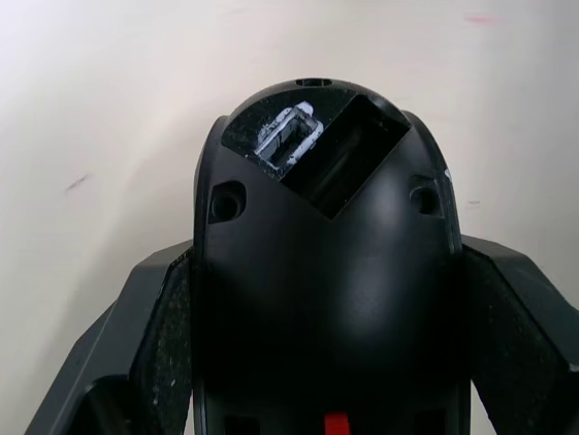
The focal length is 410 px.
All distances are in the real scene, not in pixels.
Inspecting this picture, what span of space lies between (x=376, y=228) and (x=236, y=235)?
27mm

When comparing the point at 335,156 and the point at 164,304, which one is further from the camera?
the point at 335,156

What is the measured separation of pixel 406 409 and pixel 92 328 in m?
0.057

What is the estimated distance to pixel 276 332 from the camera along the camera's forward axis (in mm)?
75

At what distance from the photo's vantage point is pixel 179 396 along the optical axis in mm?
70

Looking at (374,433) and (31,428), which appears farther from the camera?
(374,433)

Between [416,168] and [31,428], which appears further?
[416,168]

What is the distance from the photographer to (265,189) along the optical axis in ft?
0.265

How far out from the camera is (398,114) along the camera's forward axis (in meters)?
0.091

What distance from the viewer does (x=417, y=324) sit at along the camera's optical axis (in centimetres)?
7.7

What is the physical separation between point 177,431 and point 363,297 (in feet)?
0.132

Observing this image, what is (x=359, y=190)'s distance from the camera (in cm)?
8.1

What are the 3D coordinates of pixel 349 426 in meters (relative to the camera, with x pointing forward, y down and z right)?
(0.072, 0.037, 0.011)

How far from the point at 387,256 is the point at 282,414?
3.5 centimetres

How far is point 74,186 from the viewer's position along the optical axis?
167mm

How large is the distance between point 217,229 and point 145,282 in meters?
0.017

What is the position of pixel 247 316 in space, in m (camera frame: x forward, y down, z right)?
(0.076, 0.018, -0.008)

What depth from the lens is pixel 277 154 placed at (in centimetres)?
8.5

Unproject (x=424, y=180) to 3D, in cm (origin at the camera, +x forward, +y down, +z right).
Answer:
(8.5, -0.8, 2.8)

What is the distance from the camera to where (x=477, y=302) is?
0.076 m

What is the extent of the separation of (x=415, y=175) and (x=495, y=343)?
0.035 m
